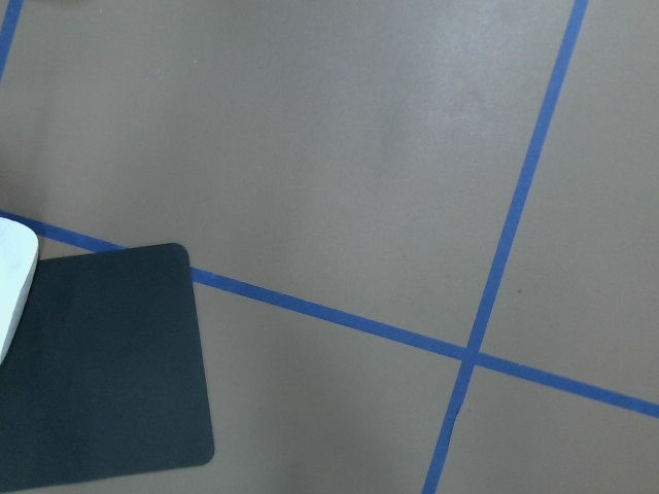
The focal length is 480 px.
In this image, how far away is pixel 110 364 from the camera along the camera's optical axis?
1.139 ft

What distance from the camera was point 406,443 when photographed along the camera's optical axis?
0.353 m

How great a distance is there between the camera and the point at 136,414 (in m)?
0.348

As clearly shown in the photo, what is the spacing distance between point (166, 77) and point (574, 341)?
360 millimetres

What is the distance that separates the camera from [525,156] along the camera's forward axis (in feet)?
1.162

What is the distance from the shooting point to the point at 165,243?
0.348 meters

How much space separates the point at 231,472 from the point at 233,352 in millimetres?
89

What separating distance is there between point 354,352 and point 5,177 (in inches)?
11.25

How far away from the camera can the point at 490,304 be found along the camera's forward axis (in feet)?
1.163

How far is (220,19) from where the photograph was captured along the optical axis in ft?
1.139

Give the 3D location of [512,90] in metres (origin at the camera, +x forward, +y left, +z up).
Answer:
(0.353, -0.136, 0.116)

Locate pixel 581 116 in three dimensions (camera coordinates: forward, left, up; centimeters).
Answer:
(35.5, -18.8, 9.6)

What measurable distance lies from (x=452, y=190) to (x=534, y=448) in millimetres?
203

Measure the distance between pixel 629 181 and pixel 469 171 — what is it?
12.2 cm

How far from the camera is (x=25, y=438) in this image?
34.6 centimetres

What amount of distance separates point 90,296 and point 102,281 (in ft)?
0.047

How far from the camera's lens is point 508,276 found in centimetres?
35.5

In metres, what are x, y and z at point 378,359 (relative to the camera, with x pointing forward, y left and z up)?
(0.352, -0.036, -0.085)
